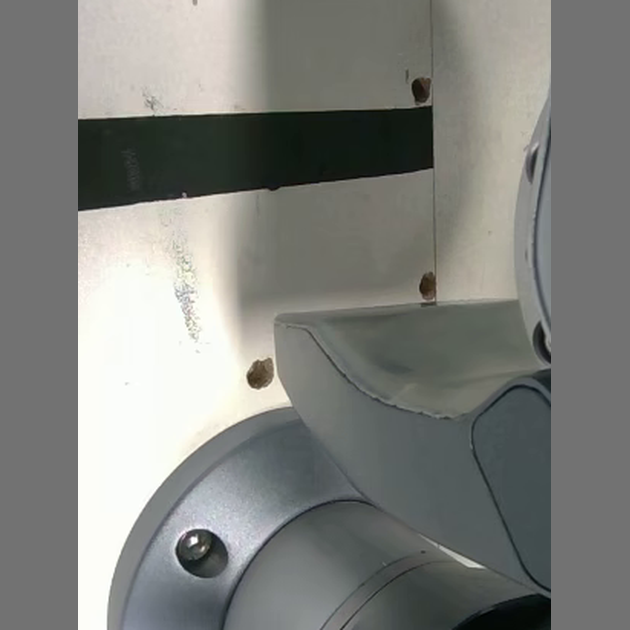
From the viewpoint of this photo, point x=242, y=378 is 17 centimetres away.
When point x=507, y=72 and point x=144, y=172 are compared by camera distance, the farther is point x=507, y=72.
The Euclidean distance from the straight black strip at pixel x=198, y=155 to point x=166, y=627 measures 12 centimetres.
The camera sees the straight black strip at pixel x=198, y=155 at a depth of 15 centimetres.
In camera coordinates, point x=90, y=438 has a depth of 15 centimetres.
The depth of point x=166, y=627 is 15 centimetres.
